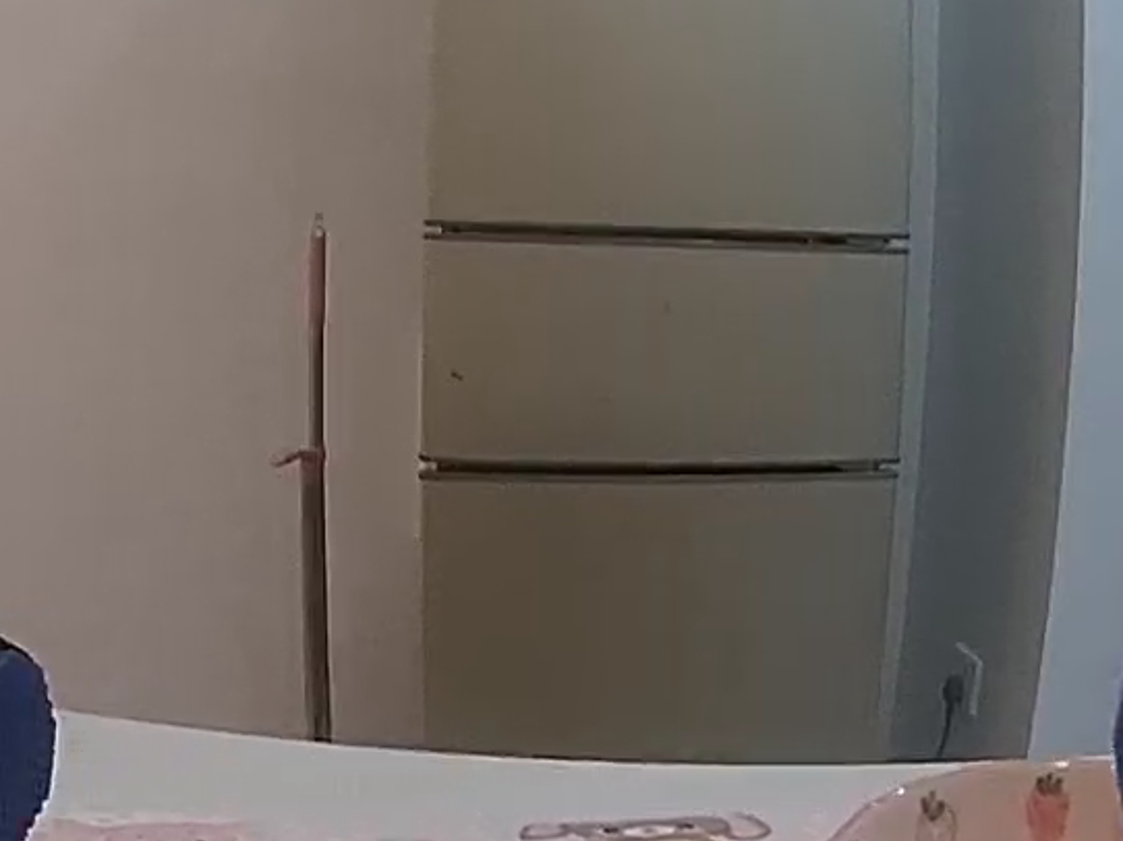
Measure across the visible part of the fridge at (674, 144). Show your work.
Physical size ≈ 49.6 cm
Edges: (433, 135), (909, 153)
Apparent size = √((909 - 433)² + (153 - 135)²) = 476 px
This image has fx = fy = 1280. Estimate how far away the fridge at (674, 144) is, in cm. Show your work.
Depth = focal length · physical size / apparent size = 1280 · 49.6 / 476 = 133.4 cm
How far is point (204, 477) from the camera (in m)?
1.681
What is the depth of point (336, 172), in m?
1.702
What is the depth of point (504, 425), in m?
1.273
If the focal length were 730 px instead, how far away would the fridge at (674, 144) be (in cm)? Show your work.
Depth = focal length · physical size / apparent size = 730 · 49.6 / 476 = 76.1 cm
